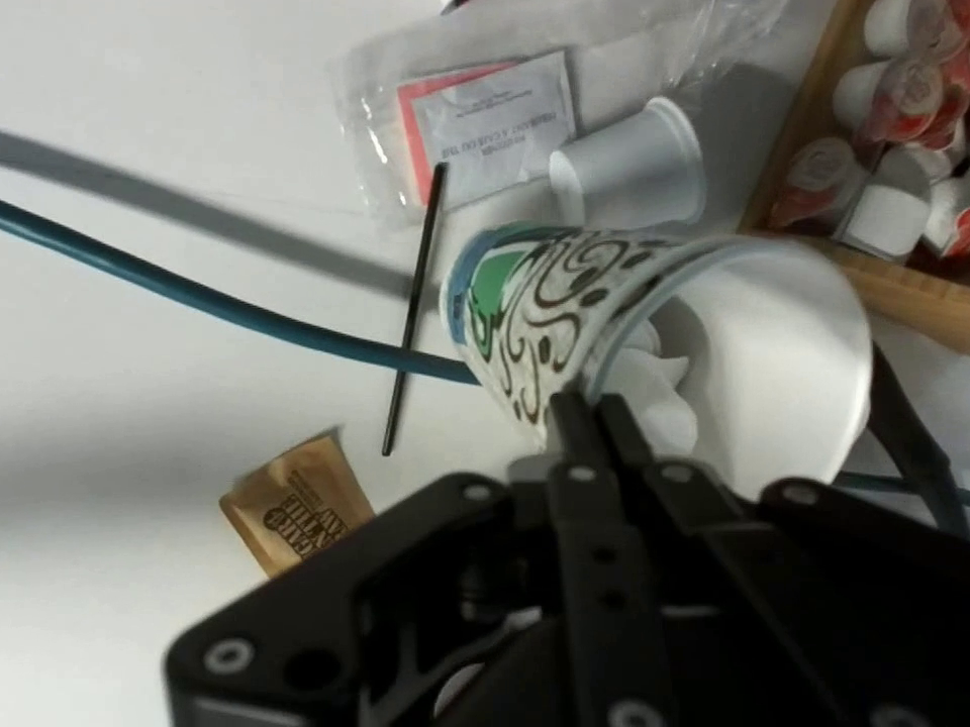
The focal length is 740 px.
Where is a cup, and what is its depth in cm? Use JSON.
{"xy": [626, 175], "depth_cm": 26.9}
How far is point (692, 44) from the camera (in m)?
0.302
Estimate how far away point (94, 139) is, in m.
0.243
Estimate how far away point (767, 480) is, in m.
0.203
